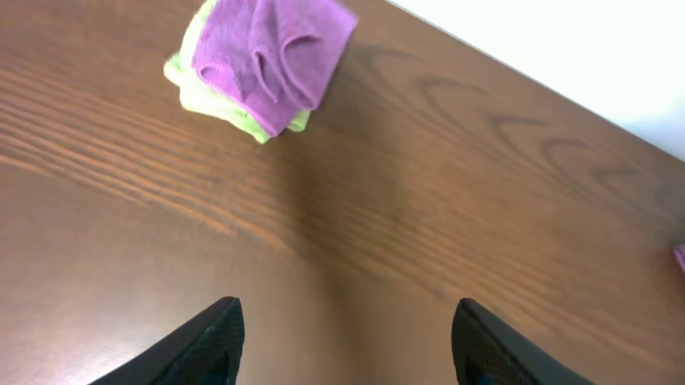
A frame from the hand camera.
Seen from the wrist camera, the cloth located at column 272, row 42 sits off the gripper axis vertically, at 0.059 metres up.
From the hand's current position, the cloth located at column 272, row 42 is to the left.
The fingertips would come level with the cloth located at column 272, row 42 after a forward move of 0.239 metres.
